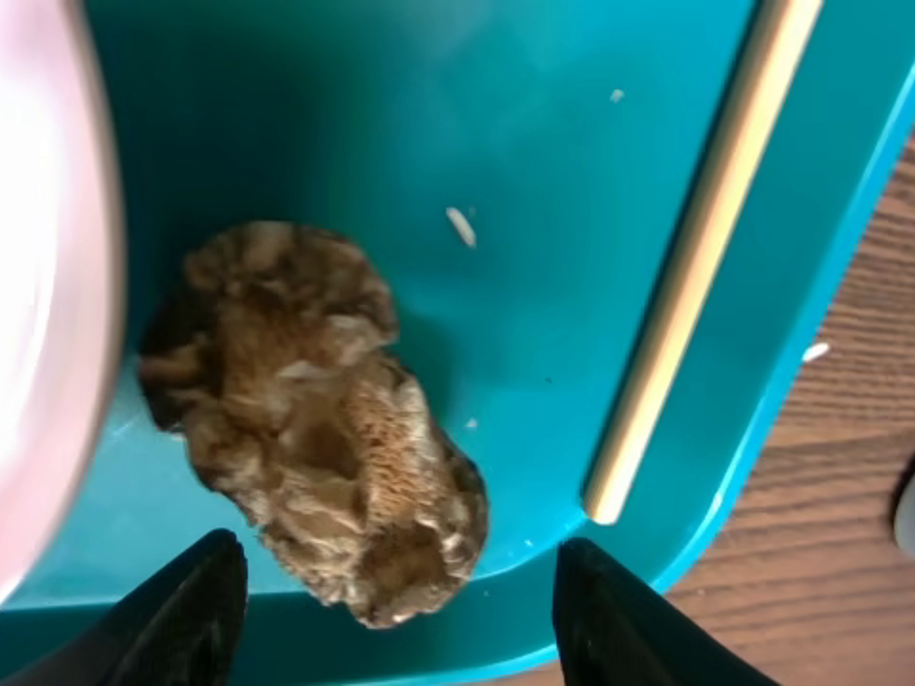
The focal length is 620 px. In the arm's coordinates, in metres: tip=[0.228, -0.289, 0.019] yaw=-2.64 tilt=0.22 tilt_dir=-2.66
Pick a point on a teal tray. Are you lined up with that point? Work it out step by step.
Teal tray: at (347, 115)
Going straight down, the gripper lands at: (368, 464)
Offset right in the image ~ -0.003 m
Offset up in the image ~ 0.062 m
Image right, in the arm's axes = (cos(yaw), sin(yaw)) = (cos(-2.64), sin(-2.64)) = (-0.877, -0.481)
Image up, in the arm's axes = (-sin(yaw), cos(yaw)) = (0.481, -0.877)
Move = offset right * image right + offset up * image up = -0.003 * (-0.877, -0.481) + 0.062 * (0.481, -0.877) = (0.032, -0.053) m
New position = tip + move = (0.228, -0.289) + (0.032, -0.053) = (0.260, -0.342) m
Distance to move = sqrt(0.032**2 + (-0.053)**2) = 0.062 m
Lined up (within 0.02 m)? 0.062 >= 0.02, so no
